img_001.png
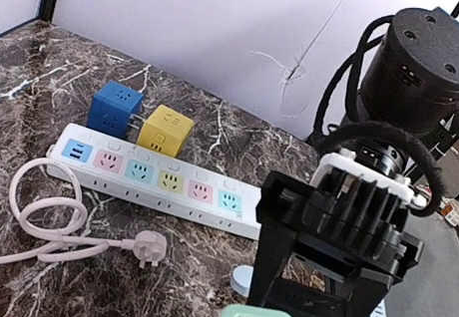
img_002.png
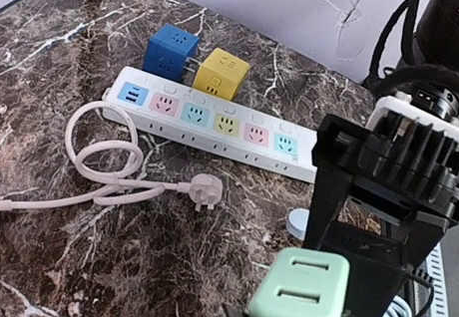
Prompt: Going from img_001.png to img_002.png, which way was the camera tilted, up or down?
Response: down

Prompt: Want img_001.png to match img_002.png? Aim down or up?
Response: down

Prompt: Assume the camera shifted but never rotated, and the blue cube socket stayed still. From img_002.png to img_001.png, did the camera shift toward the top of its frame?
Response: yes

